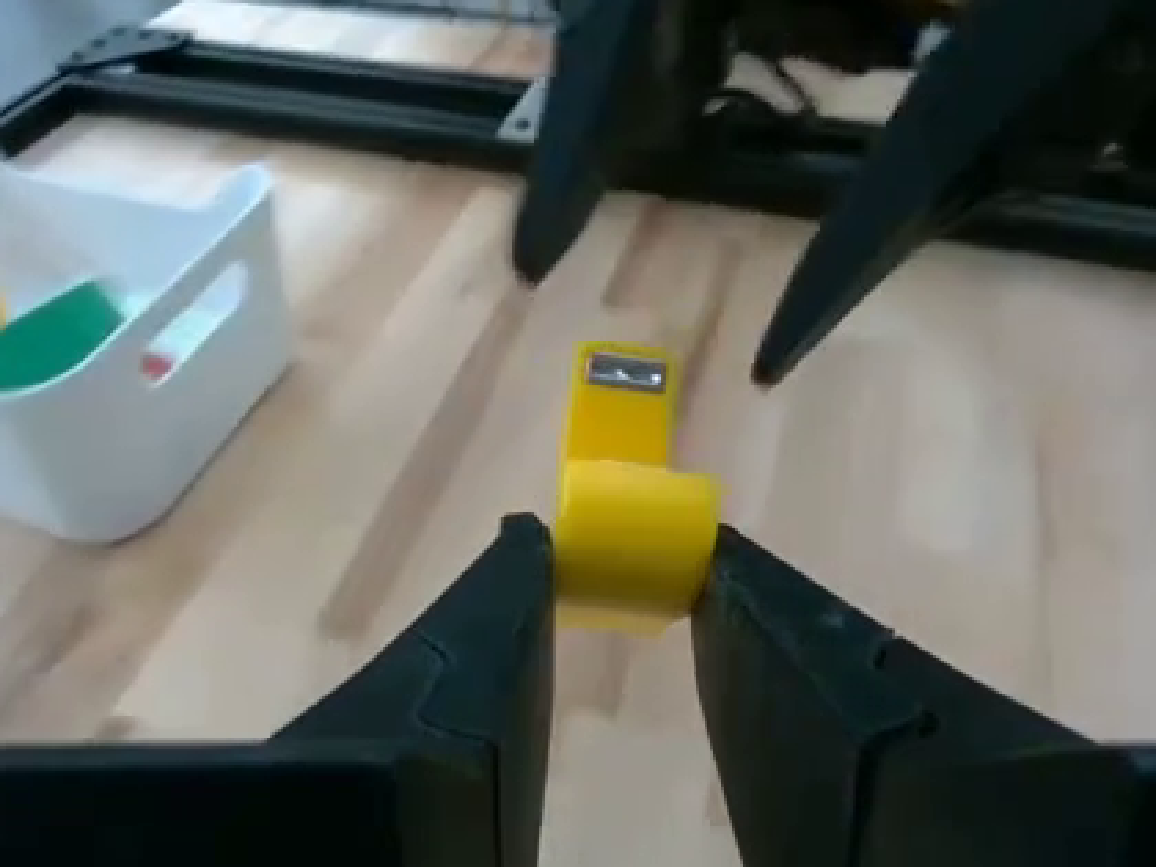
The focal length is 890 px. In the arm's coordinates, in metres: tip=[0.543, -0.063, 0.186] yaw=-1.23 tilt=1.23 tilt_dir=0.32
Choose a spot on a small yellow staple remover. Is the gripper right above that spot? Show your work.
Small yellow staple remover: at (631, 518)
Going straight down, the gripper lands at: (624, 560)
Gap right in the image ≈ -0.001 m
Gap up in the image ≈ -0.005 m, ignoring height (the point only appears above the landing spot because of the viewpoint)
Image right, in the arm's axes = (cos(yaw), sin(yaw)) = (cos(-1.23), sin(-1.23)) = (0.334, -0.942)
Image up, in the arm's axes = (-sin(yaw), cos(yaw)) = (0.942, 0.334)
Move = gap right · image right + gap up · image up = -0.001 · (0.334, -0.942) + (-0.005) · (0.942, 0.334) = (-0.005, -0.001) m
New position = tip + move = (0.543, -0.063) + (-0.005, -0.001) = (0.538, -0.064) m
Distance to move = √((-0.005)² + (-0.001)²) = 0.005 m
Lined up (within 0.02 m)? 0.005 < 0.02, so yes
